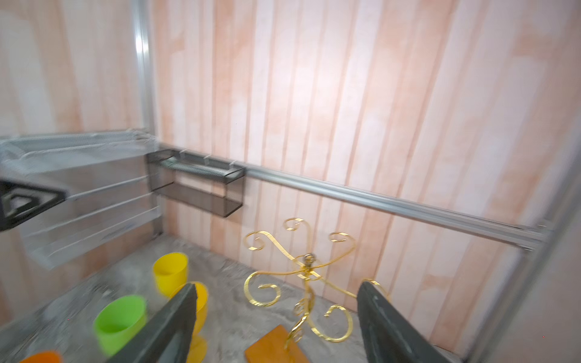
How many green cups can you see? Just one
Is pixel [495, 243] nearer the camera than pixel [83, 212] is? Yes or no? Yes.
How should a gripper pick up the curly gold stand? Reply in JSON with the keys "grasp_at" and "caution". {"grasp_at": "the upright central stem", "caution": "avoid bending or snagging the thin curled arms"}
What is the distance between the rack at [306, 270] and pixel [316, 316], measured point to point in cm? Looks like 38 cm.
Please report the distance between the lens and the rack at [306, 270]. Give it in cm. I'd say 36 cm.
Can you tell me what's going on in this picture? Two dark gripper fingers reach toward a grey surface holding a curly gold stand and some colourful cups, with shelves and a pinkish wood-look panelled wall behind.
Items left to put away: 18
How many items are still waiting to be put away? 18 items
